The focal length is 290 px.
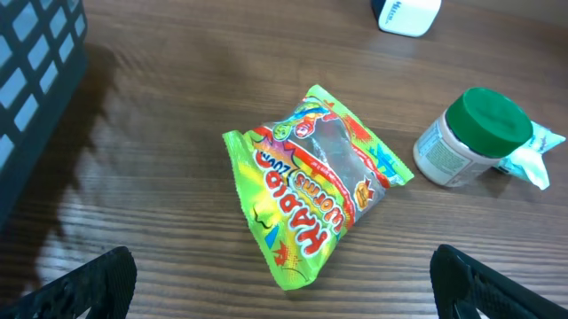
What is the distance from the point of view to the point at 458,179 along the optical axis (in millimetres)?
283

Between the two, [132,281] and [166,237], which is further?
[166,237]

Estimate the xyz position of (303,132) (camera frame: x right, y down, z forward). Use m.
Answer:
(0.016, -0.024, 0.248)

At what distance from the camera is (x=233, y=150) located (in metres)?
0.225

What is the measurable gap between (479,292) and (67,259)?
236 mm

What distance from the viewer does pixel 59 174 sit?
227 mm

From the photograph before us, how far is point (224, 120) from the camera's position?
0.292m

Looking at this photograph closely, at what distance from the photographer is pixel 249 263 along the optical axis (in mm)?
219

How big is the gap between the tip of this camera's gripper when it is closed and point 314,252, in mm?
116

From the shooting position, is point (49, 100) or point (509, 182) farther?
point (509, 182)

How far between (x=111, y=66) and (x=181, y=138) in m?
0.122

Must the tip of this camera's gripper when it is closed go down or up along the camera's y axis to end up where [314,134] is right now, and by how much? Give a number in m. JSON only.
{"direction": "up", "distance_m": 0.056}

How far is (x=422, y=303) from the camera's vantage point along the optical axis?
230 mm

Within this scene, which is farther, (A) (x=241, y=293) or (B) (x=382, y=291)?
(B) (x=382, y=291)

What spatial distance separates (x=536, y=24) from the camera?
618 mm

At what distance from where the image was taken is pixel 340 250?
241mm

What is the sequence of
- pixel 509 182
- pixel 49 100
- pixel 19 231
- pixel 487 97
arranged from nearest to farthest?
pixel 19 231 → pixel 49 100 → pixel 487 97 → pixel 509 182

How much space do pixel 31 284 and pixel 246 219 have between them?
146mm

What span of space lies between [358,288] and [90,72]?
1.072ft

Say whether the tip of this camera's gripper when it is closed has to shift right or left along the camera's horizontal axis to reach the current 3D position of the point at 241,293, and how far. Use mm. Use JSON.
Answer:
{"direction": "left", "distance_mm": 30}

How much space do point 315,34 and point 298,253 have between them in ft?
1.082

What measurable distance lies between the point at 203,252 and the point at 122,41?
264 mm

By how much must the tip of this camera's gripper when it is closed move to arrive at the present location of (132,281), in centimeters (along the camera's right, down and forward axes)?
(-4.9, 0.6, -0.2)

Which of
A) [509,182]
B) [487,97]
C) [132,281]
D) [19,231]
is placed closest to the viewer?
[132,281]

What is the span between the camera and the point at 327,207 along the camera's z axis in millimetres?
217

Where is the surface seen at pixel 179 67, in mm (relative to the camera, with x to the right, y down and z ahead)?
(-117, -104, 321)

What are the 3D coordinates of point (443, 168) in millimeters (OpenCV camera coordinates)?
(154, 8, 279)
